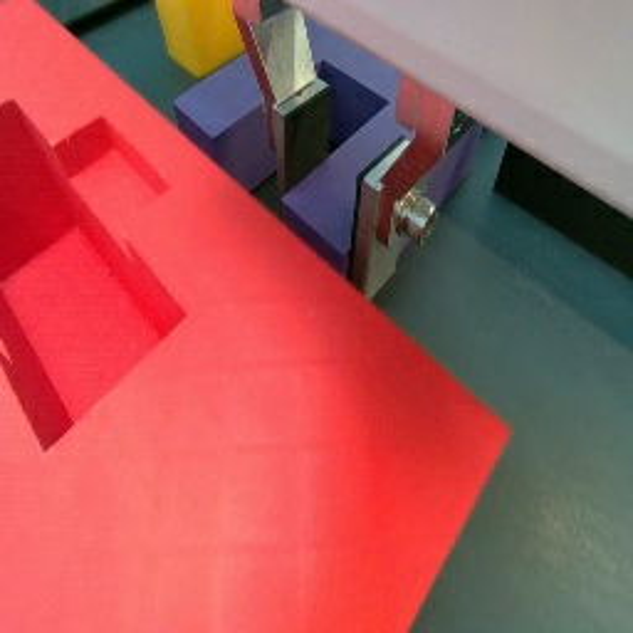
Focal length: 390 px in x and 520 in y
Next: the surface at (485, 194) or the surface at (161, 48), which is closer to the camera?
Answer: The surface at (485, 194).
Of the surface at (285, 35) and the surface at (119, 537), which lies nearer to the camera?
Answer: The surface at (119, 537).
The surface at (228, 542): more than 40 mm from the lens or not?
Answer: Yes.
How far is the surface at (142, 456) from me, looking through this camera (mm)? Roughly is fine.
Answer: About 72 mm.
